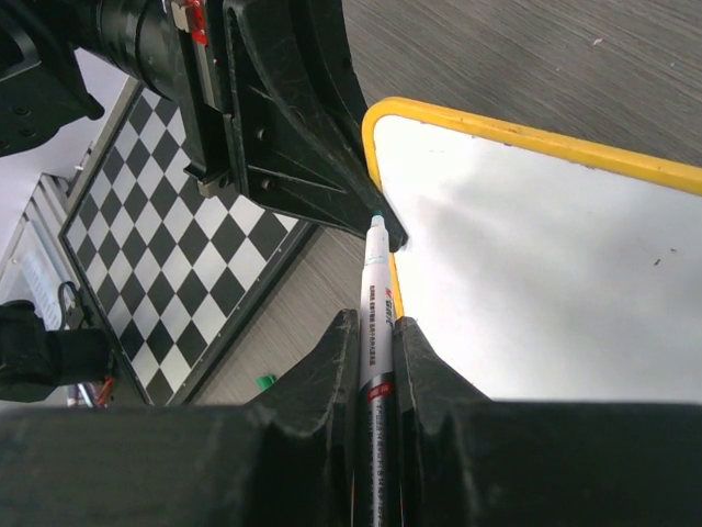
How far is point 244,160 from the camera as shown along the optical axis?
0.217 m

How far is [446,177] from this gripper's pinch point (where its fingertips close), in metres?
0.072

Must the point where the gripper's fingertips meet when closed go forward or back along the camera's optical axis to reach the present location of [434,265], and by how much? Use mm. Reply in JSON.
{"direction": "forward", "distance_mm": 70}

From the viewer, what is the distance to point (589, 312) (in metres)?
0.181

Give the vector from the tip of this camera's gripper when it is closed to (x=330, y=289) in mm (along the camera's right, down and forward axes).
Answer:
(-25, 2, 258)

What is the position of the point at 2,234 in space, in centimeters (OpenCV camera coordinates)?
(-52.1, -4.4, 75.0)

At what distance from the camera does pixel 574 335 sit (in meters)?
0.192

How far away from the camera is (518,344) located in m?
0.217

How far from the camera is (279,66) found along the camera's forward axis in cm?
18.2

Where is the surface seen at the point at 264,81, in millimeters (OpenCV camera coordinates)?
(-32, -68, 182)

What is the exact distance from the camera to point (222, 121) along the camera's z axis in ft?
0.722

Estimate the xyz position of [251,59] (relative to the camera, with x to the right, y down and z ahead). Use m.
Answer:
(-0.036, -0.074, 0.177)

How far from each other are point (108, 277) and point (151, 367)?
0.431ft

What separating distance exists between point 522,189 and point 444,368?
3.74 inches

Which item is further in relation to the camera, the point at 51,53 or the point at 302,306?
the point at 302,306

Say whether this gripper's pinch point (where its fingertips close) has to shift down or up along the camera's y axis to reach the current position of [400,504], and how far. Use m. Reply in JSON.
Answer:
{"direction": "down", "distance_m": 0.027}

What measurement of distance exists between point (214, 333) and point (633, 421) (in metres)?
0.453

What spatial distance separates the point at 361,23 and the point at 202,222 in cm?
23.6

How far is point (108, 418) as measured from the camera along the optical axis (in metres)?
0.035

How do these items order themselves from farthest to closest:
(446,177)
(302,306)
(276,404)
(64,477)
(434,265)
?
(302,306) → (434,265) → (446,177) → (276,404) → (64,477)

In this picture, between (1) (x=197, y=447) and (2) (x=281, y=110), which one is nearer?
(1) (x=197, y=447)

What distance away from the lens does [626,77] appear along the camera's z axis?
28.5cm

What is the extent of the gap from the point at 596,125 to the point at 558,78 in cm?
4.3

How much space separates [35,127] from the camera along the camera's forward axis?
0.798 ft

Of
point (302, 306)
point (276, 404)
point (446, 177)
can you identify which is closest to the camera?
point (276, 404)

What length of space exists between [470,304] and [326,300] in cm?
20.4
